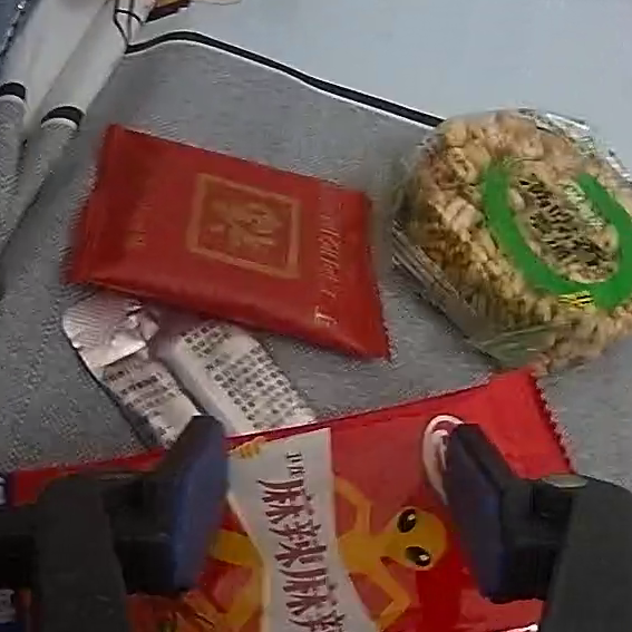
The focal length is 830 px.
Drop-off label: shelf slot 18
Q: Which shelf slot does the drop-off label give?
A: Slot 18
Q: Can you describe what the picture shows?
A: A dark two-jawed gripper is over a red package with a yellow cartoon figure, with a smaller red packet, a silvery wrapper and a clear container with a green label lying nearby on grey cloth.
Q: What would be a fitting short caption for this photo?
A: Packaged snacks on grey fabric
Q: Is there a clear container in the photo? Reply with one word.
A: Yes
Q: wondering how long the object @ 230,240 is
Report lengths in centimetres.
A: 7.9 cm
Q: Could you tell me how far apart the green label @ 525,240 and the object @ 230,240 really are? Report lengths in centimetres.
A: 7.9 cm
